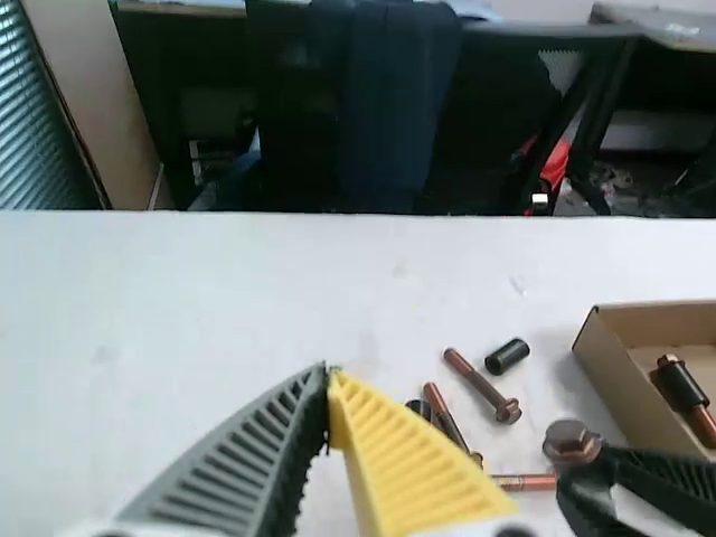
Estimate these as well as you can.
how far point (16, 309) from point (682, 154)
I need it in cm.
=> That's roughly 294.5 cm.
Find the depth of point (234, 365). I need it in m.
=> The depth is 0.396 m.
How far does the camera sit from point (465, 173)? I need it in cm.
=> 86.9 cm from the camera.
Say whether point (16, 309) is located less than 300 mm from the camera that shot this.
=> No
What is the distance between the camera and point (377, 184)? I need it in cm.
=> I'd estimate 63.0 cm.
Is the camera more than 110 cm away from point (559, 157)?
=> Yes
